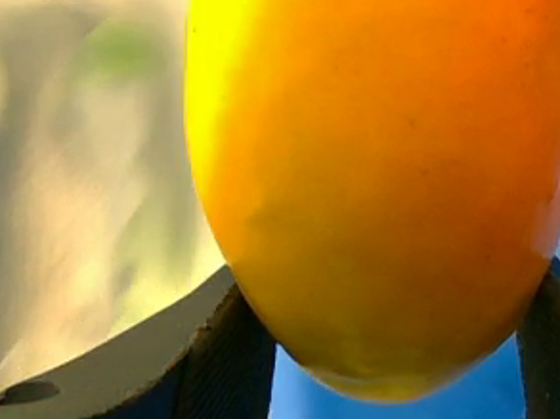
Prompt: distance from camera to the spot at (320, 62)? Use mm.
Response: 102mm

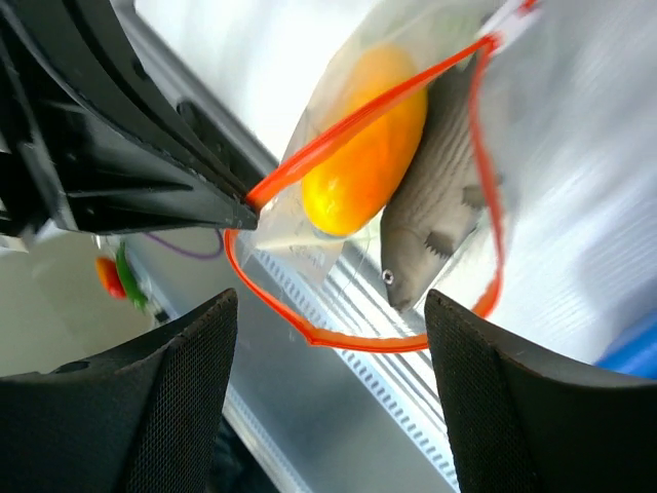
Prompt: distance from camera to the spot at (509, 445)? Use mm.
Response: 79mm

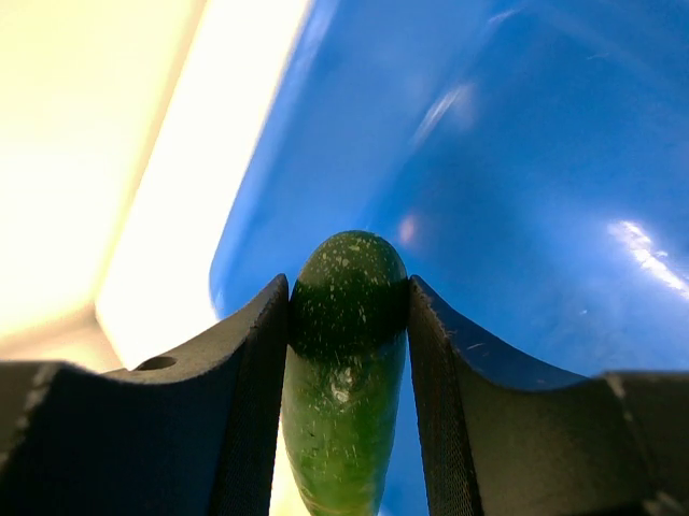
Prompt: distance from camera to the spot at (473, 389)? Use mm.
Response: 69mm

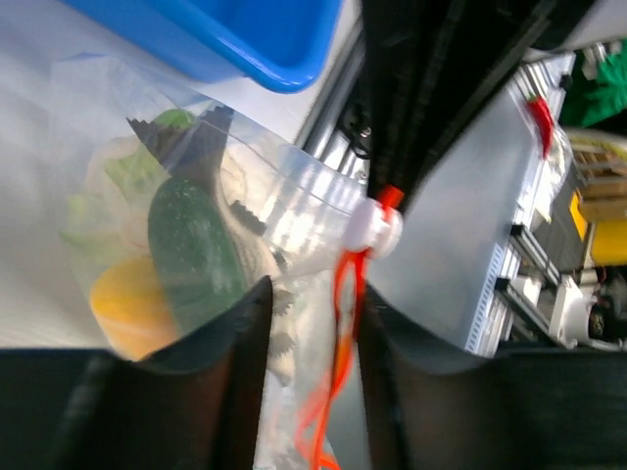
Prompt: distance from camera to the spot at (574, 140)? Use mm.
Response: 1500mm

